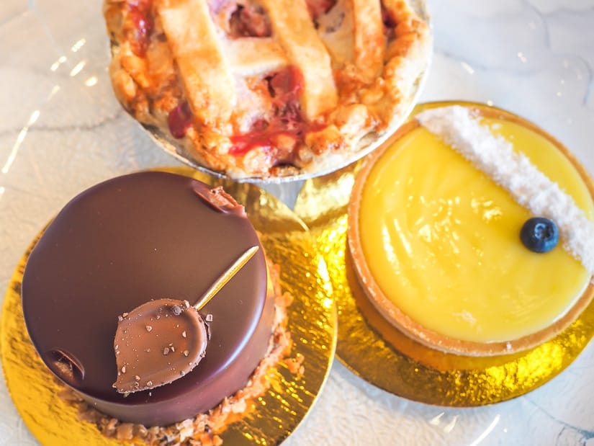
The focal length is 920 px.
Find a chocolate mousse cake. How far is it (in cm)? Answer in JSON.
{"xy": [145, 269], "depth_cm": 26.9}
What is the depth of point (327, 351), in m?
0.309
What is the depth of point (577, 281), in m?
0.312
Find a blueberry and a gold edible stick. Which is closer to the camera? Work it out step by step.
Blueberry: at (539, 234), depth: about 30.8 cm
Gold edible stick: at (225, 277), depth: about 27.1 cm
Compare the depths: 27.1 < 30.8
Answer: gold edible stick
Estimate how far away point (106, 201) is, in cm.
28.0
